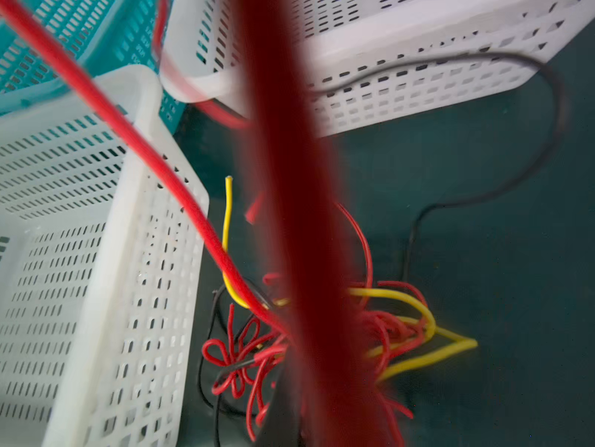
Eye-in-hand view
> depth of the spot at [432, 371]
About 144 mm from the camera.
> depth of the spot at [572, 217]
About 141 mm from the camera.
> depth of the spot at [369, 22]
About 103 mm from the camera.
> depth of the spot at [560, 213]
About 144 mm from the camera.
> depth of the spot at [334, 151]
About 214 mm from the camera.
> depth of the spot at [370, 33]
About 101 mm from the camera.
